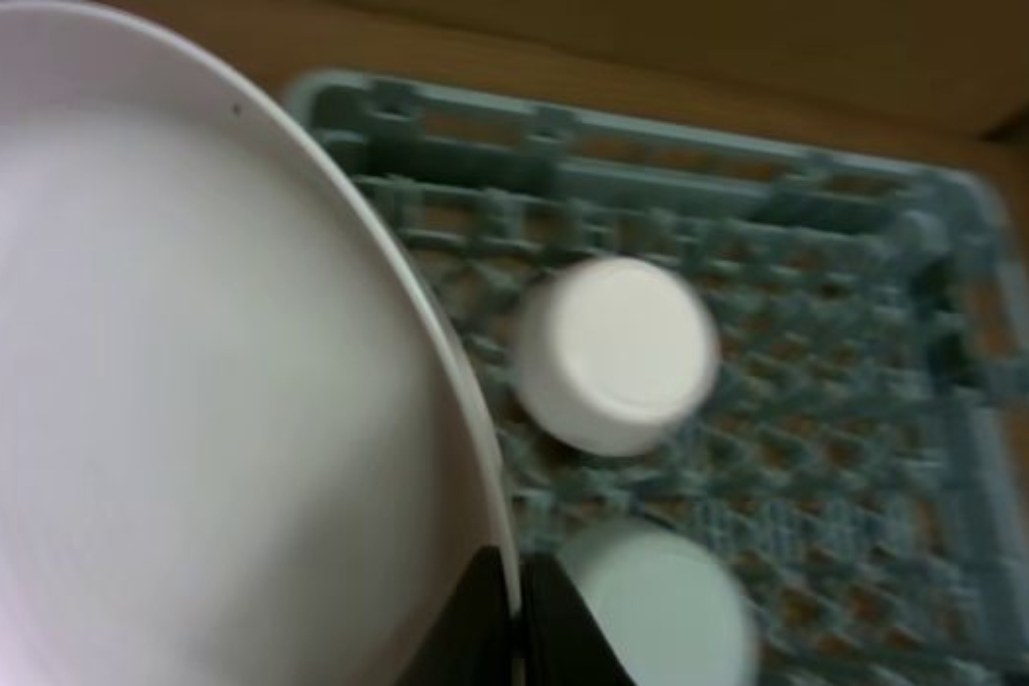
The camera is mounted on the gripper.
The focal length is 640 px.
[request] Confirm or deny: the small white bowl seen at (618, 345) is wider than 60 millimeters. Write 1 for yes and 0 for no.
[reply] 1
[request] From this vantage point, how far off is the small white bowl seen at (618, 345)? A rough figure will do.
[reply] 345 millimeters
